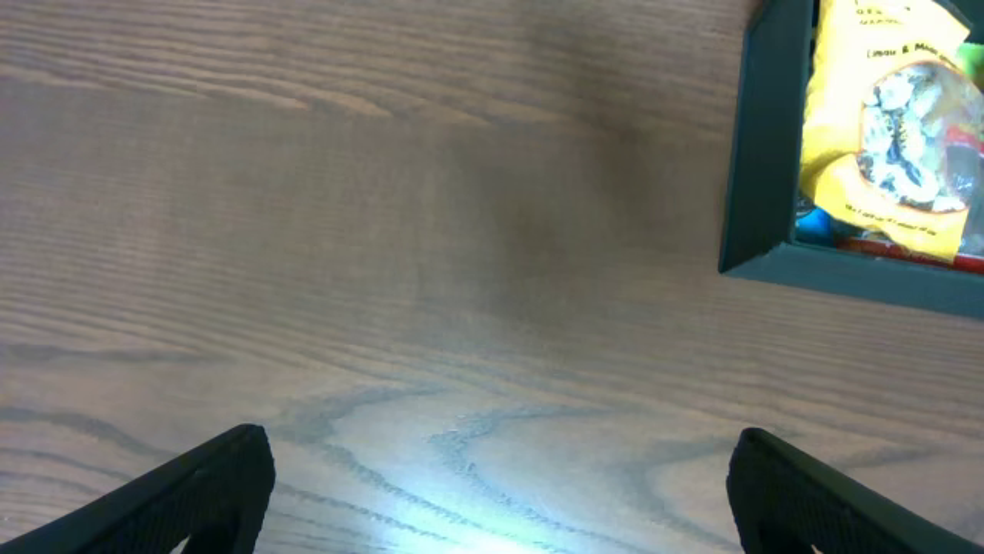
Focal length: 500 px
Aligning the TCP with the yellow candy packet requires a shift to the right.
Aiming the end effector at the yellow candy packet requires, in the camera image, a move up.
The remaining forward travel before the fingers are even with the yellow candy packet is 206 millimeters.
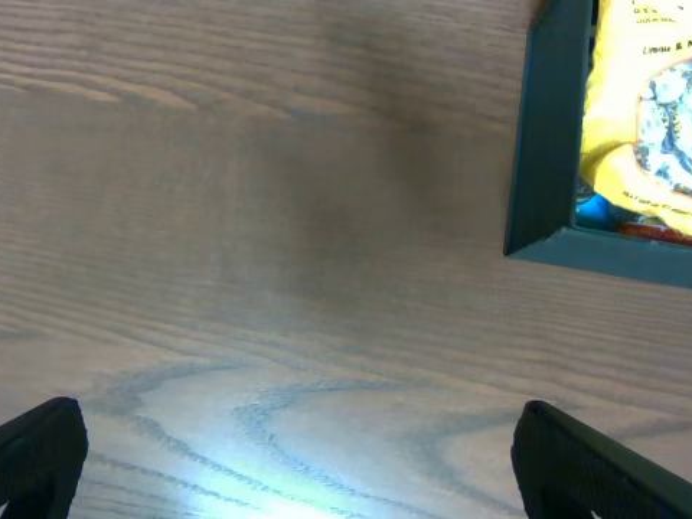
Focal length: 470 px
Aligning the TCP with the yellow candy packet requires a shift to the right.
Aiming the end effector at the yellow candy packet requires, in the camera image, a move up.
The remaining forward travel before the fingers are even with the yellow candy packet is 206 millimeters.
